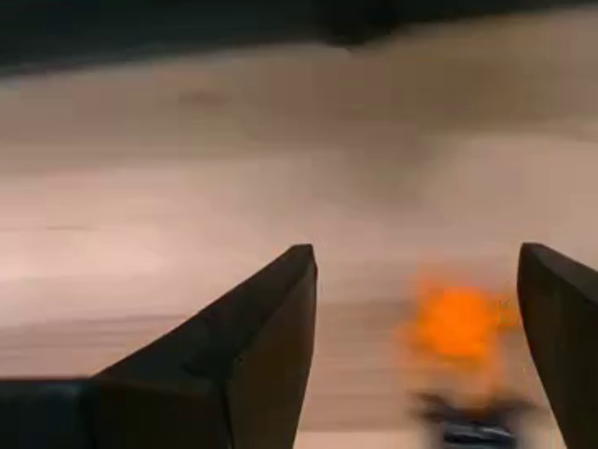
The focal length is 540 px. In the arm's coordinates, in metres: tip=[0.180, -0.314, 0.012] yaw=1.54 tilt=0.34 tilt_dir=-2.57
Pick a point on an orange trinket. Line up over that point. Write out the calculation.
Orange trinket: pixel (459, 322)
Where the gripper would land: (433, 249)
Gap right in the picture ≈ 0.007 m
Gap up in the picture ≈ -0.017 m
Picture right, in the arm's axes = (cos(yaw), sin(yaw)) = (cos(1.54), sin(1.54)) = (0.031, 1.000)
Picture up, in the arm's axes = (-sin(yaw), cos(yaw)) = (-1.000, 0.031)
Move = gap right × picture right + gap up × picture up = 0.007 × (0.031, 1.000) + (-0.017) × (-1.000, 0.031) = (0.017, 0.006) m
New position = tip + move = (0.180, -0.314) + (0.017, 0.006) = (0.197, -0.308) m
Distance to move = √(0.017² + 0.006²) = 0.018 m
Already lined up (within 0.02 m)? 0.018 < 0.02, so yes
